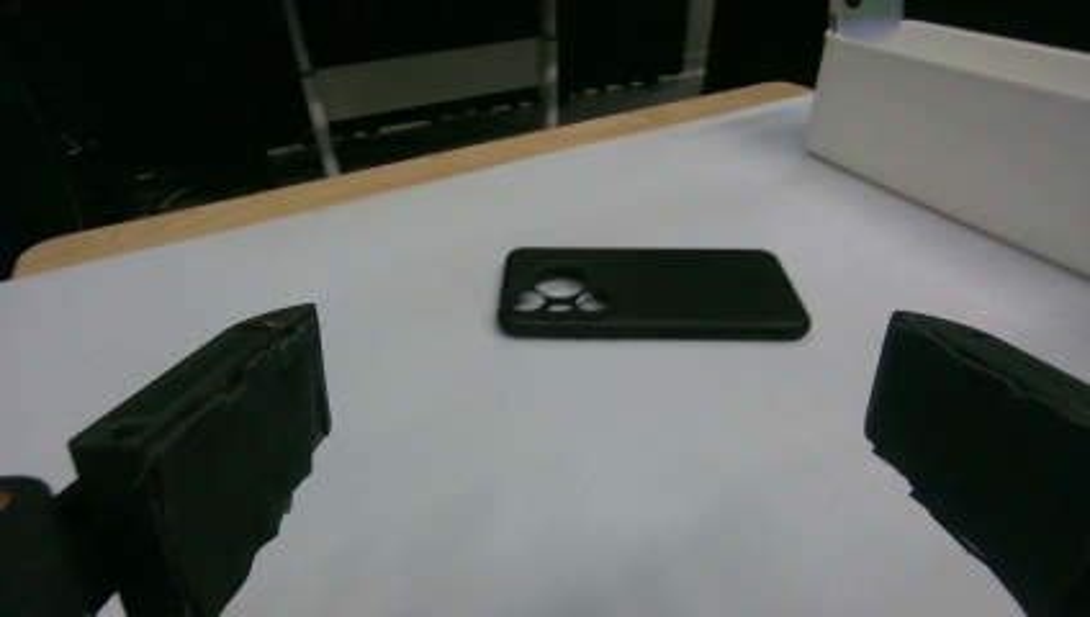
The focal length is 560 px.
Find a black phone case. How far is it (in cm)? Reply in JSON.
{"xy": [579, 291], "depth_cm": 30.3}
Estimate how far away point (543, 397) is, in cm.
26.1
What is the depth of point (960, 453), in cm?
7.6
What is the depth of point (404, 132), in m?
2.177
